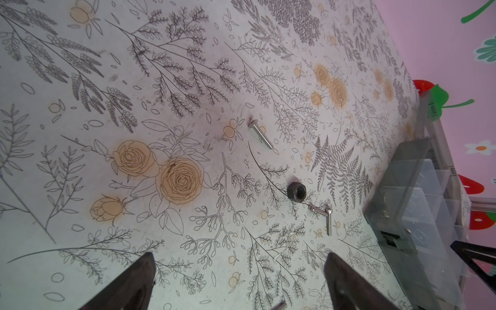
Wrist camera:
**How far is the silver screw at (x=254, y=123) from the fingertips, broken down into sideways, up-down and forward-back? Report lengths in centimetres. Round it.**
Right by 1 cm; up by 4 cm; forward by 12 cm.

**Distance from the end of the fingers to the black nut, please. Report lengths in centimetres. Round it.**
14 cm.

